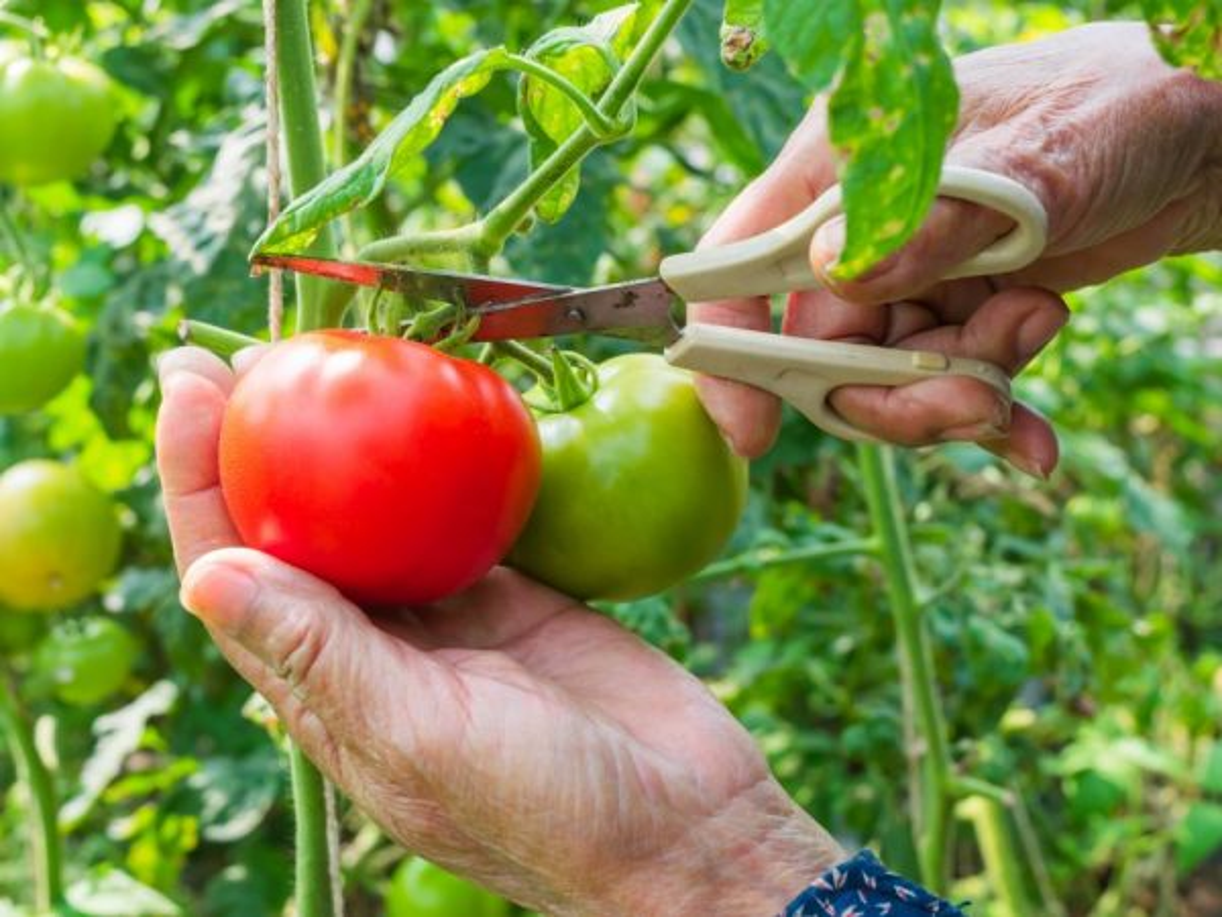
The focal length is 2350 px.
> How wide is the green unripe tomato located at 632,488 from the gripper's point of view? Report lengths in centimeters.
6.2
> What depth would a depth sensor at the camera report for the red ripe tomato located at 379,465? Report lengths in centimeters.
53.3
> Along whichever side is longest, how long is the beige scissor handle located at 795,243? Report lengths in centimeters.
8.9
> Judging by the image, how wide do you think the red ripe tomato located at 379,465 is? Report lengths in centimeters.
7.2
